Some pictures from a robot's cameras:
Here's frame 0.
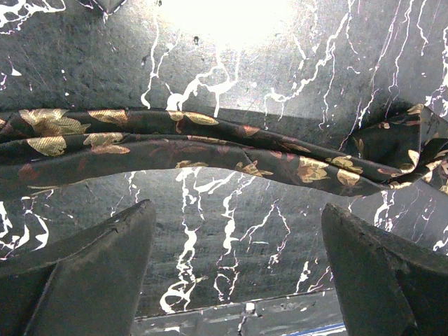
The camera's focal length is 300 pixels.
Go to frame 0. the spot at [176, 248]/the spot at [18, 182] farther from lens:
the spot at [176, 248]
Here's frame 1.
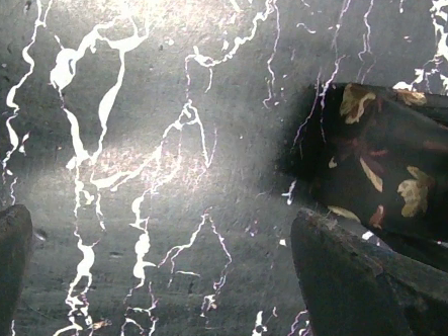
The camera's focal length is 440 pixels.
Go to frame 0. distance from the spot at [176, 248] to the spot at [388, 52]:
9 inches
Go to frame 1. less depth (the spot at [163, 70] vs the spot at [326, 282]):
the spot at [326, 282]
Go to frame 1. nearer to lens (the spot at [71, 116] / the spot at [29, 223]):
the spot at [29, 223]
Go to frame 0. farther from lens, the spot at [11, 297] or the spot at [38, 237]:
the spot at [38, 237]
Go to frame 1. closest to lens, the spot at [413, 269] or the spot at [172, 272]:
the spot at [413, 269]
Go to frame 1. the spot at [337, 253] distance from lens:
4 inches
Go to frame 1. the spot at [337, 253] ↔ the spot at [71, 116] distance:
6 inches
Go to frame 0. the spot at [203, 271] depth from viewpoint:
10 inches
